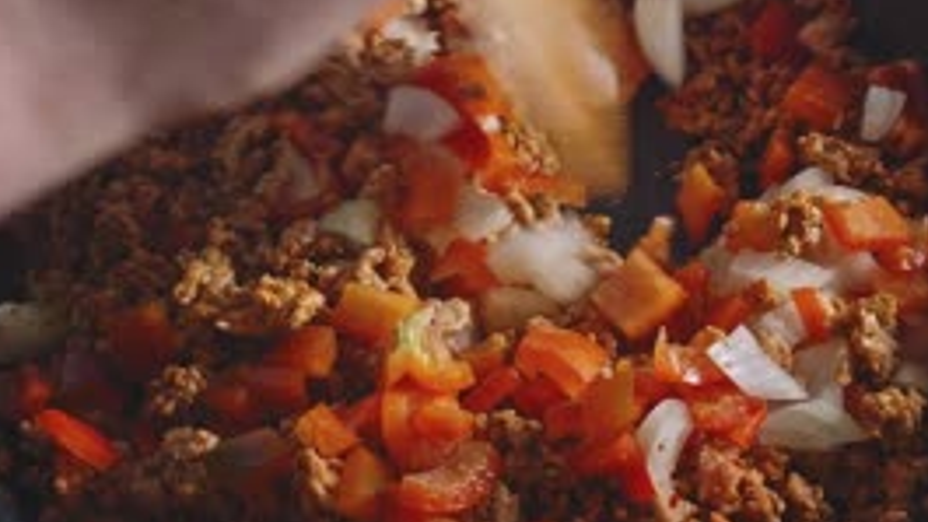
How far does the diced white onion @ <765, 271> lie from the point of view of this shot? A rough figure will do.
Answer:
63 cm
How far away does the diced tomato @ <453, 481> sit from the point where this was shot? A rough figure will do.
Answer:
58 cm
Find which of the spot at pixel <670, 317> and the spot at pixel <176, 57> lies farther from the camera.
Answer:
The spot at pixel <670, 317>
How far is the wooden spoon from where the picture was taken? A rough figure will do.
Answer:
65 cm
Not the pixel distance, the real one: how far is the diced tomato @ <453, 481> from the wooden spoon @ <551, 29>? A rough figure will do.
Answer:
12 cm
